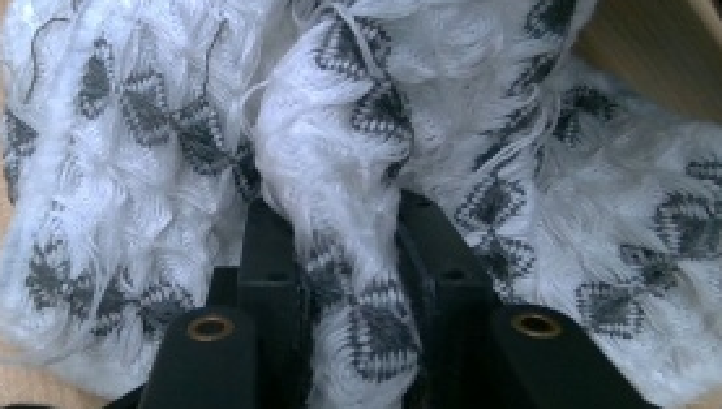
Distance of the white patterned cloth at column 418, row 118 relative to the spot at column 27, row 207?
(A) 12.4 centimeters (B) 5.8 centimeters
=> (B) 5.8 centimeters
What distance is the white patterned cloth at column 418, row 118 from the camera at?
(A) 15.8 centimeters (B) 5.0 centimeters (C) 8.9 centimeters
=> (C) 8.9 centimeters
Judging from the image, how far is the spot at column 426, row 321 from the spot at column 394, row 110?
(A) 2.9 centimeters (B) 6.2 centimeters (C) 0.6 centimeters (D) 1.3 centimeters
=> (A) 2.9 centimeters
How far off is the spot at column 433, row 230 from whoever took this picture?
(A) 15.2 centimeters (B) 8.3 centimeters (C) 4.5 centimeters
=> (B) 8.3 centimeters
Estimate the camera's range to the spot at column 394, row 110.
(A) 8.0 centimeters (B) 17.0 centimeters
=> (A) 8.0 centimeters
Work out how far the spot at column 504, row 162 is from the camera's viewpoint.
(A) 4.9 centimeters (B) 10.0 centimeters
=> (B) 10.0 centimeters
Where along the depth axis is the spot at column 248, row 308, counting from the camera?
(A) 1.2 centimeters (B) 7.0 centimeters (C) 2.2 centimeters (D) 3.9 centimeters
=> (B) 7.0 centimeters
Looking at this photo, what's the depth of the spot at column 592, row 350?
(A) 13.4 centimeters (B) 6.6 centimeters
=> (B) 6.6 centimeters
